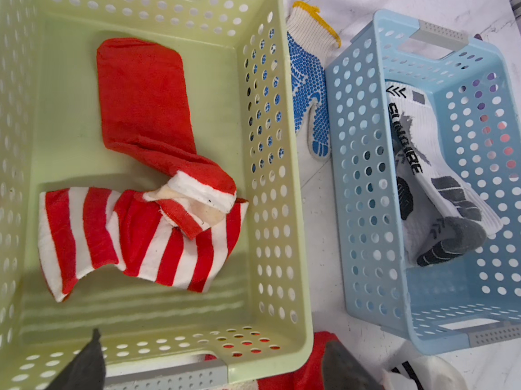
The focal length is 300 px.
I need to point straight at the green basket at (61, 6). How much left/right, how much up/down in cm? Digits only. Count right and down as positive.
(-14, -10)
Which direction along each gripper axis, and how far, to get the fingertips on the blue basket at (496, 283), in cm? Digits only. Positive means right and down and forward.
(33, 17, 21)
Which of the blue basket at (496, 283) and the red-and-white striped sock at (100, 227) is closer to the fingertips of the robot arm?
red-and-white striped sock
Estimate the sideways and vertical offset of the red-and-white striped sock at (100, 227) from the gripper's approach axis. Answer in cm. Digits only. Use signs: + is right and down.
(-8, 3)
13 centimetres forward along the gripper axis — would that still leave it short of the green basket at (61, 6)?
Yes
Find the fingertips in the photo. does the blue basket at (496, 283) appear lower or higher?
Higher
